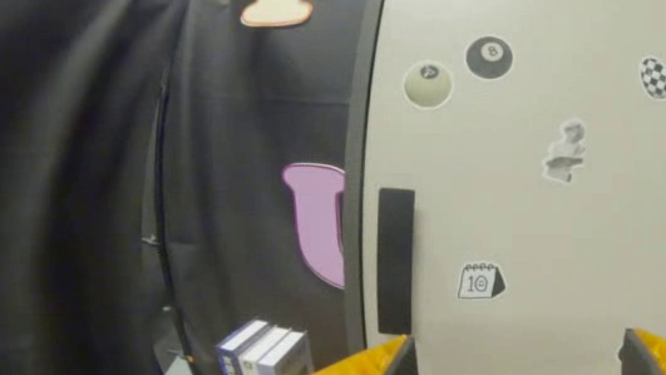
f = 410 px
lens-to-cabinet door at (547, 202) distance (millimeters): 310
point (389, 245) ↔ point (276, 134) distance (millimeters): 565
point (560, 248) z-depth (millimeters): 310
